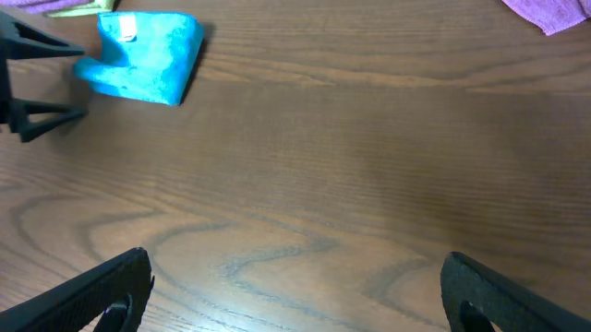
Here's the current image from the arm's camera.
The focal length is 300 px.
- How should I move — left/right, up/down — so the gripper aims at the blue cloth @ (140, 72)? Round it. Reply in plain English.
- 8 inches to the left and 1 inch up to line up with the blue cloth.
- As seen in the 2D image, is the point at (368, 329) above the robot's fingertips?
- No.
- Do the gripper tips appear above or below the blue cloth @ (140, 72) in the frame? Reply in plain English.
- The gripper tips appear below the blue cloth @ (140, 72) in the frame.
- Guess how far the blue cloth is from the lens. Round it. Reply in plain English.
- About 15 inches.
